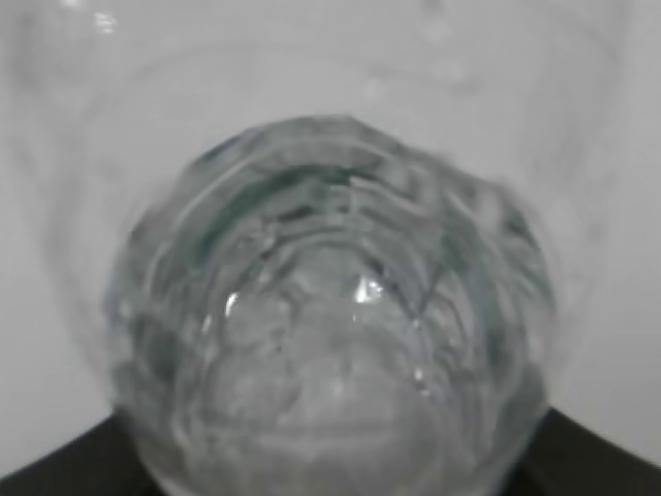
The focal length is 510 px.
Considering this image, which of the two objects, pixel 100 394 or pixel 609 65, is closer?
pixel 100 394

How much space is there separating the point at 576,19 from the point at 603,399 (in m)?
0.249

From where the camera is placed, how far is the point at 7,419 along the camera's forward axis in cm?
14.9

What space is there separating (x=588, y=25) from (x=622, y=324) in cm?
21.5

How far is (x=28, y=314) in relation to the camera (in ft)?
0.573

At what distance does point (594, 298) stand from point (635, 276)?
0.019m

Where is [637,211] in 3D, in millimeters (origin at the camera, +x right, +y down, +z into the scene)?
(119, -7, 199)

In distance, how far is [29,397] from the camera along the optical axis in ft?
0.505

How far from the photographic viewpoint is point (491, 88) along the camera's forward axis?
26.5 centimetres

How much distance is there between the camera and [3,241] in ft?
0.652

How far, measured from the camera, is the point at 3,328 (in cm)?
17.1

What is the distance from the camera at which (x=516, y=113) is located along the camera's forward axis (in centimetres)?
25.1

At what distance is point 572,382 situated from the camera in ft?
0.496

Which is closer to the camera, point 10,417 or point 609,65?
point 10,417

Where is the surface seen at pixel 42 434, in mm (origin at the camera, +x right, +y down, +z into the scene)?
(-83, 59, 146)

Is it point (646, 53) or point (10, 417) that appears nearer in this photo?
point (10, 417)

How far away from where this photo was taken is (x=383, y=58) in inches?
11.21

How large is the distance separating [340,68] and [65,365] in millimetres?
198

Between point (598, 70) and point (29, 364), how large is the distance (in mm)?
290

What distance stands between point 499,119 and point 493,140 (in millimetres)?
16

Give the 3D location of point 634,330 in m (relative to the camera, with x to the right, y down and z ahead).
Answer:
(0.096, 0.032, 0.163)
